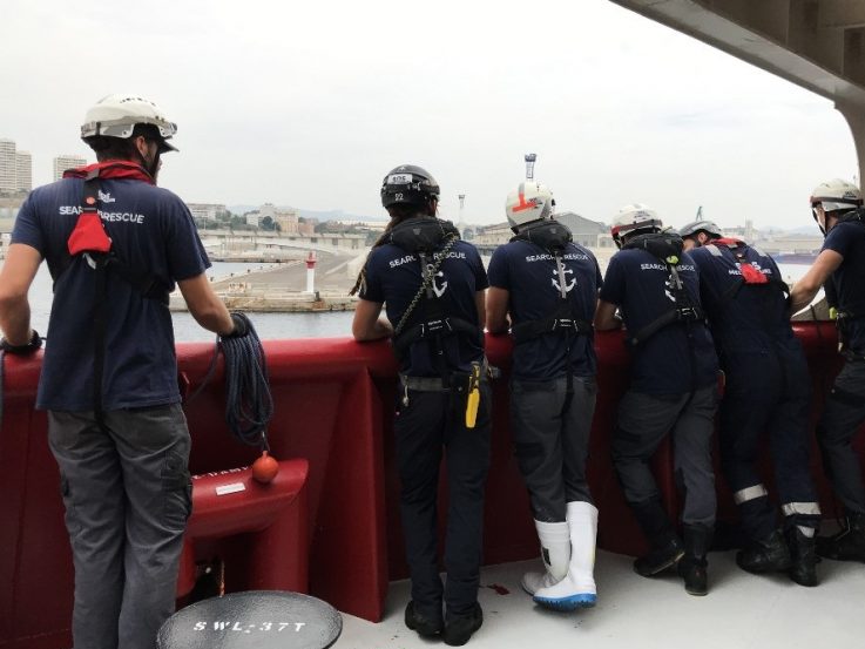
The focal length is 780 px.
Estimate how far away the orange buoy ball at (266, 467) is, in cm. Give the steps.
Opposite edges: (275, 458), (255, 480)
True size ~ 10.1 cm
Size in the image = sqrt((275 - 255)**2 + (480 - 458)**2) = 30 px
Distance from the camera = focal length * true size / size in the image = 780 * 10.1 / 30 = 262.6 cm
